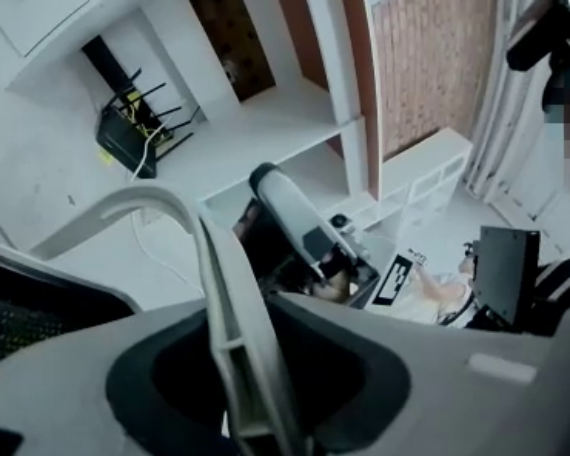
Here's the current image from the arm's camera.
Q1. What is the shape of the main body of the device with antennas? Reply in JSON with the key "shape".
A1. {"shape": "rectangular"}

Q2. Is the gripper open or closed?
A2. It isn't clear from this view whether the gripper is open or closed.

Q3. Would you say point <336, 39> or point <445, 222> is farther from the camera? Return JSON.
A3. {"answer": "point <445, 222>"}

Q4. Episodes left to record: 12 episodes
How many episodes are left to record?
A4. There are 12 episodes left to record.

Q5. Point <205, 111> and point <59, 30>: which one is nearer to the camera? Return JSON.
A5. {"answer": "point <59, 30>"}

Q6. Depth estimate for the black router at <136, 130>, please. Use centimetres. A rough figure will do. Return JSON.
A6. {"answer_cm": 67}

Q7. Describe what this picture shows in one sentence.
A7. A tilted wide-angle view of a room shows pale gripper parts in the foreground, a black device with antennas on a white surface, a brick-patterned wall section and a dark flat panel near a person.

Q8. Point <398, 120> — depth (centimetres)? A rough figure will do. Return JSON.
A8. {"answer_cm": 144}

